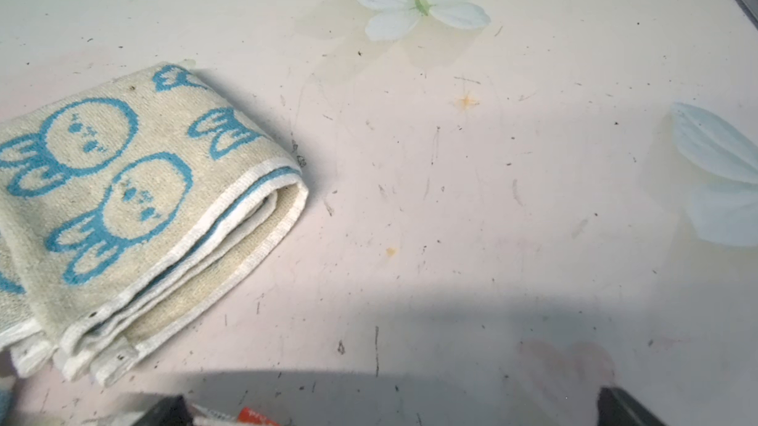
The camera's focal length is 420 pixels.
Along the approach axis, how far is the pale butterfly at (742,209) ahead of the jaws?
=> 105 mm
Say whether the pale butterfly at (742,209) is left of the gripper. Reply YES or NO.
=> NO
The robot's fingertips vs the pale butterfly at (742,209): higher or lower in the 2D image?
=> lower
